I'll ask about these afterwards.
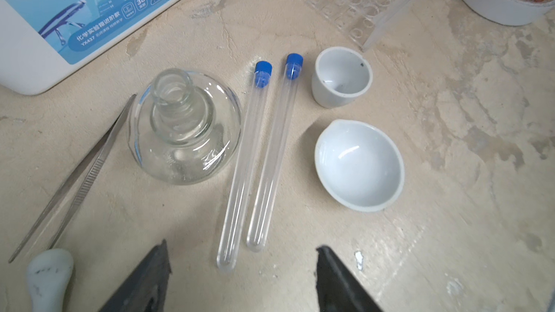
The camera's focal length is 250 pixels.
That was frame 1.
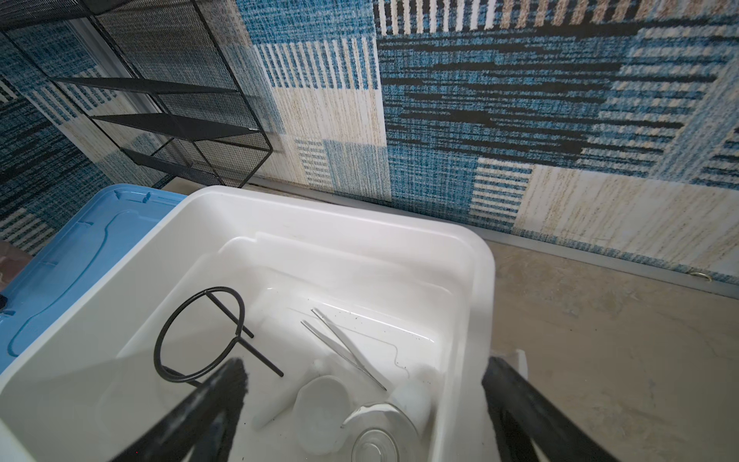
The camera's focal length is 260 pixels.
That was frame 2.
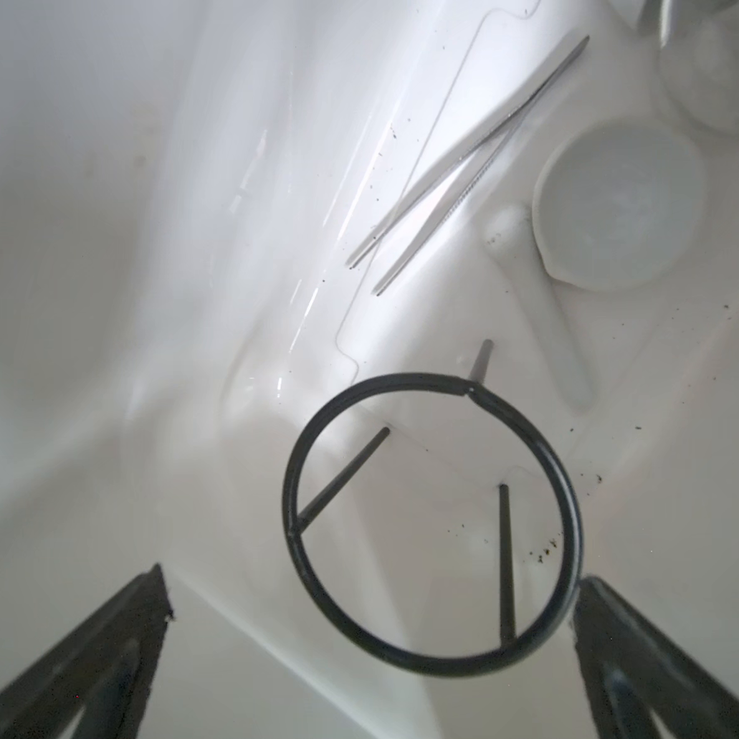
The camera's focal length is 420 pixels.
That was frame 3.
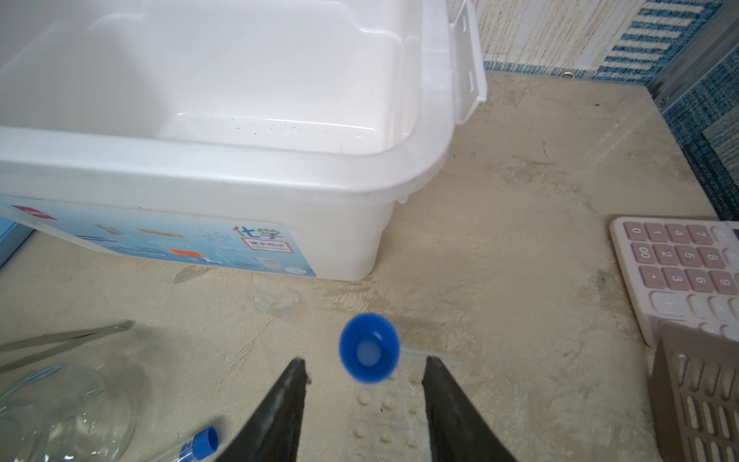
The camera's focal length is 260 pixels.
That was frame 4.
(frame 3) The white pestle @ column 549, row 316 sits 20.3 centimeters from the camera.
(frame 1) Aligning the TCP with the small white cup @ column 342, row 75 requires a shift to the right.
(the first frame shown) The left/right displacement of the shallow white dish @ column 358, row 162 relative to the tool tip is 9.5 centimeters right.
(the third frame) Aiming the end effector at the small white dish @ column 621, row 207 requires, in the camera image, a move up.
